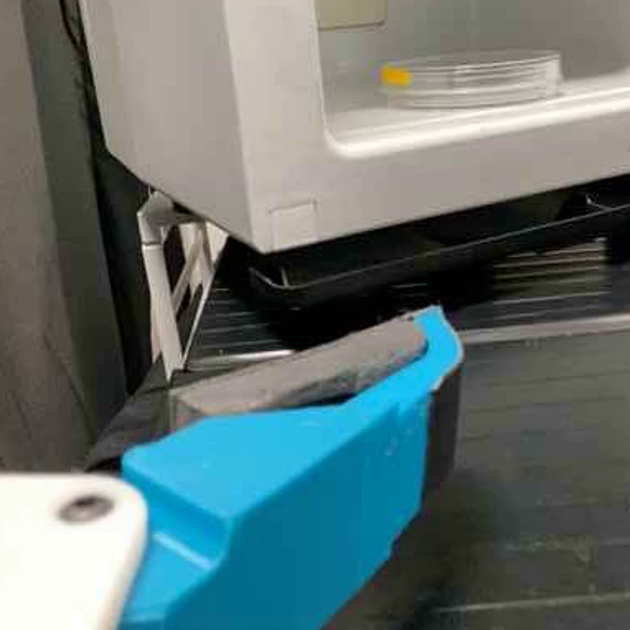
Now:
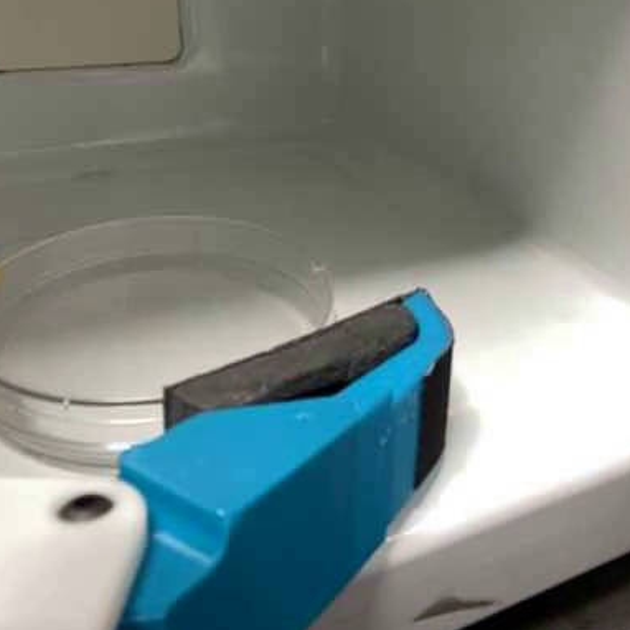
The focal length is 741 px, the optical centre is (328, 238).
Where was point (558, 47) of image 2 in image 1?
out of view
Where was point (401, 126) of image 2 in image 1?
[536, 38]
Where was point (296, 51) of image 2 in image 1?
[454, 14]
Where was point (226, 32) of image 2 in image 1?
[412, 4]
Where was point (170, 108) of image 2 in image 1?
[381, 55]
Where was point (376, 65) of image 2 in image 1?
[514, 7]
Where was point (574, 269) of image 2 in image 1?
out of view
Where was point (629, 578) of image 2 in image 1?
out of view
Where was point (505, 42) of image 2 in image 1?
out of view
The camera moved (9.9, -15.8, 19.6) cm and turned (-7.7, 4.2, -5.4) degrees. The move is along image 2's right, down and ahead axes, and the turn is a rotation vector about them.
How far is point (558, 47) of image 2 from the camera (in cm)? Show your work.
In image 1: out of view, so can't triangulate
Depth ≈ 24.6 cm
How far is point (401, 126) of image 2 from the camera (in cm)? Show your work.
In image 1: (536, 38)
Lens distortion: small
Corrected for the turn = (536, 38) rotated by (7.7, -4.2, 5.4) degrees = (509, -50)
Parallax in y = -50 - 126 = -176 px
Pixels from centre = -50 - 238 = -288 px
Depth = (focal length × move down - pixels from centre × move ahead) / parallax = (741 × (-15.8) - (-288) × 19.6) / (-176) = (-11707.8 - (-5644.8)) / (-176) = -6063 / (-176) = 34.4 cm
